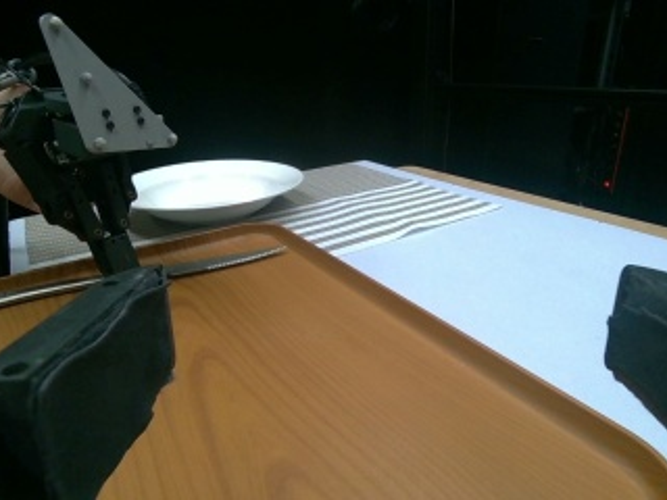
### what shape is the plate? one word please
round

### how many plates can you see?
there is one plate.

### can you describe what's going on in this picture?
a wood-look tray sits on a table in the foreground with a metal knife on it, and another robot gripper is reaching down by the knife. behind it there's a white dish on a woven placemat next to a striped cloth. the background is mostly dark.

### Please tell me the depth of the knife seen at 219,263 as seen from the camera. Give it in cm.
37.2 centimeters

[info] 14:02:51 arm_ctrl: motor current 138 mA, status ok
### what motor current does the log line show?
138 mA

